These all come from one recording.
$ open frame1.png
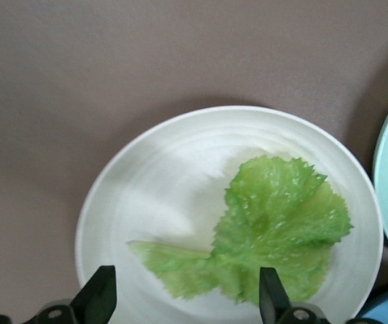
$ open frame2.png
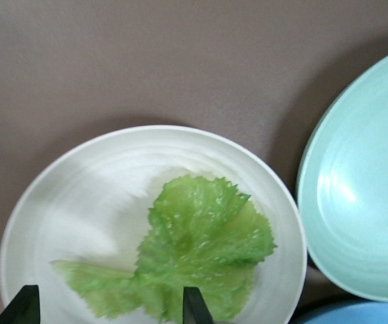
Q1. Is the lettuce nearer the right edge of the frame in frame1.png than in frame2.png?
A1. yes

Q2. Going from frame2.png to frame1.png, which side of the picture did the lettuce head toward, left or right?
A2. right

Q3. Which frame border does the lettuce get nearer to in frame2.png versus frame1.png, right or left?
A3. left

